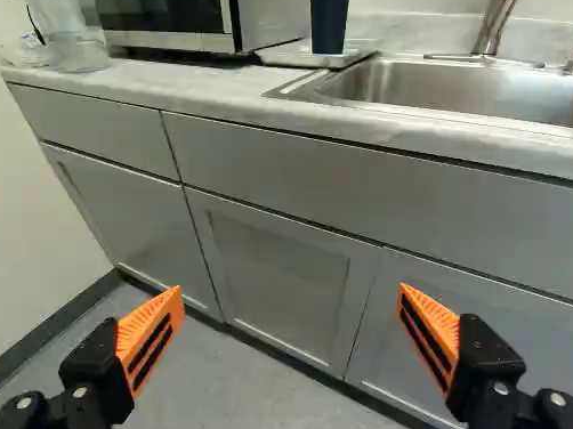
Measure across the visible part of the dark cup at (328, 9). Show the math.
Actual span: about 7.6 cm
Edges: (312, 9), (347, 9)
Apparent span = 347 - 312 = 35 px
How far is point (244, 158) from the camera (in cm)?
48.5
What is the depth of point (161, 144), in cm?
56.8
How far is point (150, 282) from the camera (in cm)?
110.5
